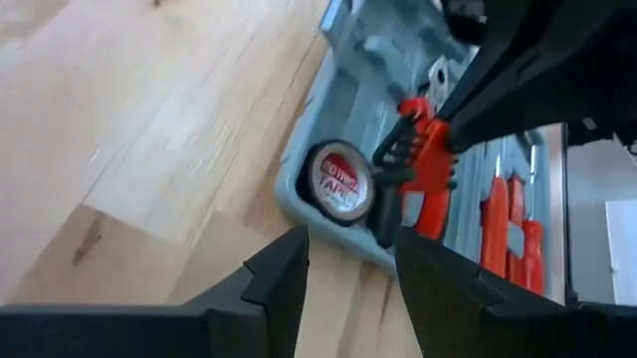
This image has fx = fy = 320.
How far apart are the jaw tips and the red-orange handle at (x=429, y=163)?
~6.0 centimeters.
